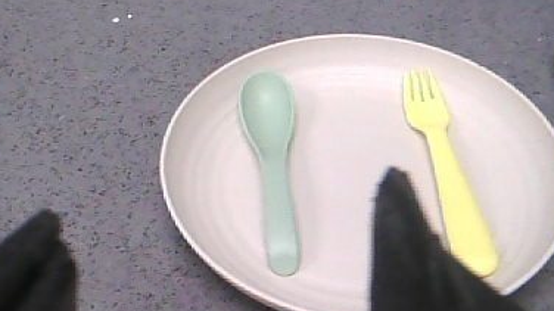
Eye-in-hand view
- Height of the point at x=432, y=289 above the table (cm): 23
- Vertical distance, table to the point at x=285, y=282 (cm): 0
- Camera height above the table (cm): 32
